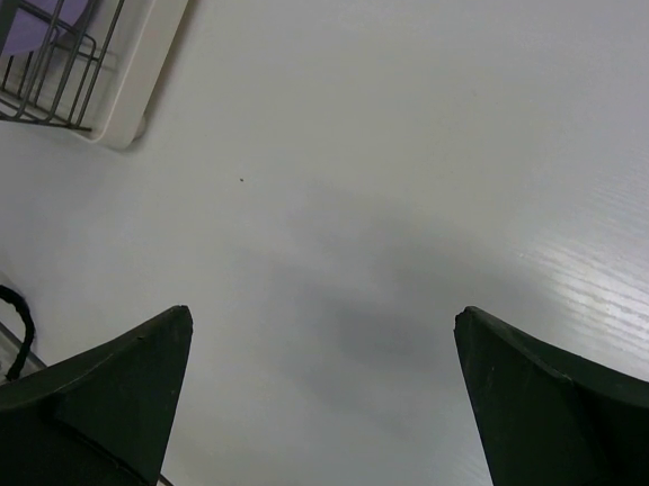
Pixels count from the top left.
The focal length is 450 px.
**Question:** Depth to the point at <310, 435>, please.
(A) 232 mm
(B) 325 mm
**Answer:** (B) 325 mm

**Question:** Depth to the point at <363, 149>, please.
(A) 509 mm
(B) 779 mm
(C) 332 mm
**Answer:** (C) 332 mm

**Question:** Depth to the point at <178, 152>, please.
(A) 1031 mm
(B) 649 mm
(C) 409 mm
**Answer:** (C) 409 mm

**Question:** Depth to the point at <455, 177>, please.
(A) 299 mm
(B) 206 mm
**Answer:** (A) 299 mm

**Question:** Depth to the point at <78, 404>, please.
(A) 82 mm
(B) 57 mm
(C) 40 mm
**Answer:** (A) 82 mm

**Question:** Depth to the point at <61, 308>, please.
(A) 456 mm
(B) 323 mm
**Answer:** (A) 456 mm

